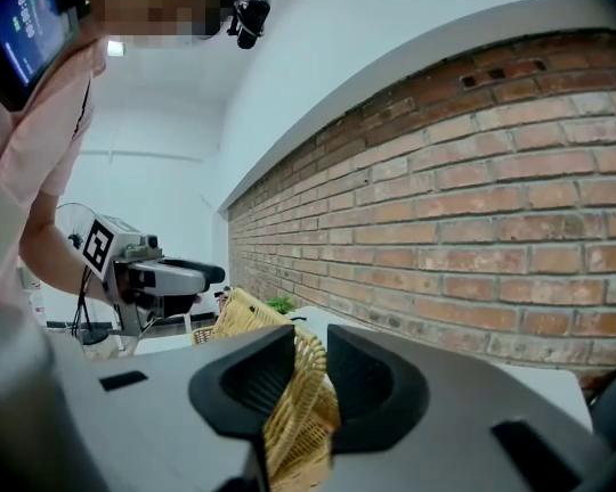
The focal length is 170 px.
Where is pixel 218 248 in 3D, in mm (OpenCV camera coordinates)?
(-1077, 39, 1946)

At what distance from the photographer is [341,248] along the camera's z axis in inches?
21.96

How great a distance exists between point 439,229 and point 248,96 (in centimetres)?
152.0

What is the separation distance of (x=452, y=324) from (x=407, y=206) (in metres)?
0.290

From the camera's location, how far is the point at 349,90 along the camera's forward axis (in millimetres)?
364

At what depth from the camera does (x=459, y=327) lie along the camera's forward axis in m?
0.280

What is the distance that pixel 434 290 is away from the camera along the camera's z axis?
0.331 meters

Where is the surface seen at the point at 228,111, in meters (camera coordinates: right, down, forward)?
(-0.991, -1.666, 1.687)

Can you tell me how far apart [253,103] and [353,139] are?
0.854 metres

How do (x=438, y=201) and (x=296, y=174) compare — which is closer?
(x=438, y=201)

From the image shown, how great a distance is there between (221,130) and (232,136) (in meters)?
0.961

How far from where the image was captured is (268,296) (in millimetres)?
1036

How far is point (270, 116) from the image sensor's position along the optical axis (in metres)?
0.671

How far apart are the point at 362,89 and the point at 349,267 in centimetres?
52.5

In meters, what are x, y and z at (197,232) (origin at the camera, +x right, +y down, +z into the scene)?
(-1.304, -0.148, 1.845)

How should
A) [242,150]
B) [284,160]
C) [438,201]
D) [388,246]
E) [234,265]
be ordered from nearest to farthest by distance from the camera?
1. [438,201]
2. [388,246]
3. [284,160]
4. [242,150]
5. [234,265]

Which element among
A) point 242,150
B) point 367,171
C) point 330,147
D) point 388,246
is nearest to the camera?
point 388,246

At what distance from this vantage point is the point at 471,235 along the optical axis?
268 millimetres

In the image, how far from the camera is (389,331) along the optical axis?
417 millimetres

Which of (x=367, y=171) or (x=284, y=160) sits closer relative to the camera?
(x=367, y=171)

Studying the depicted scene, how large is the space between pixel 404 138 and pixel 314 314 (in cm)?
61.5

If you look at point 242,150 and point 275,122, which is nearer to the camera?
point 275,122

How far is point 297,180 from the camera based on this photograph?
764mm
